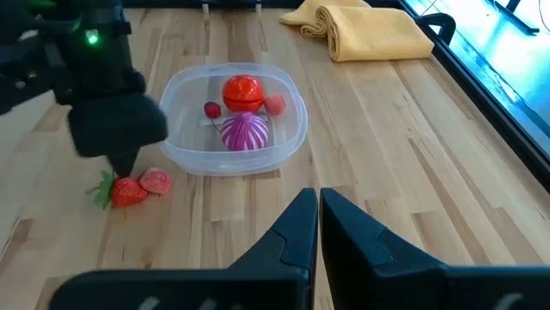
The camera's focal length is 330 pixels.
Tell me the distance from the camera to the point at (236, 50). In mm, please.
568

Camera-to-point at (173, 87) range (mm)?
474

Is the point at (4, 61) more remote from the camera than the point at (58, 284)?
no

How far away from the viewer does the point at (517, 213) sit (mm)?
357

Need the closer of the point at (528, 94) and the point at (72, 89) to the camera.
point at (72, 89)

